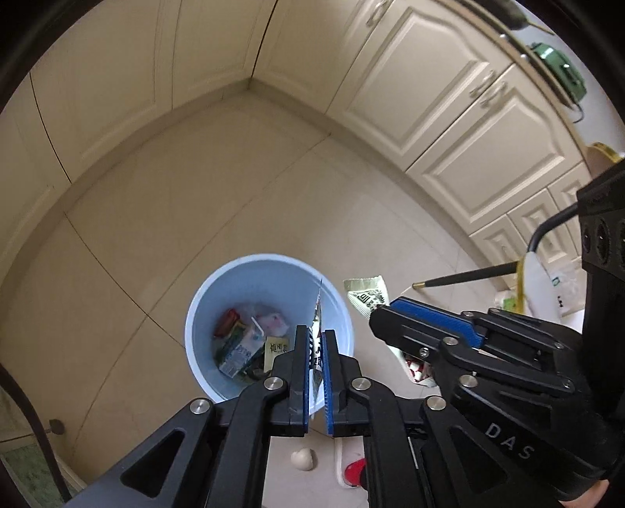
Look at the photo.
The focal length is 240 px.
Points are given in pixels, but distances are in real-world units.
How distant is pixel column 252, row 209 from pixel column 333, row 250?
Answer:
around 10.9 inches
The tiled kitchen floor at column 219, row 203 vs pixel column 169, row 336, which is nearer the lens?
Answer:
pixel column 169, row 336
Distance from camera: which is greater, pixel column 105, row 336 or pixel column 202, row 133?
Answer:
pixel column 202, row 133
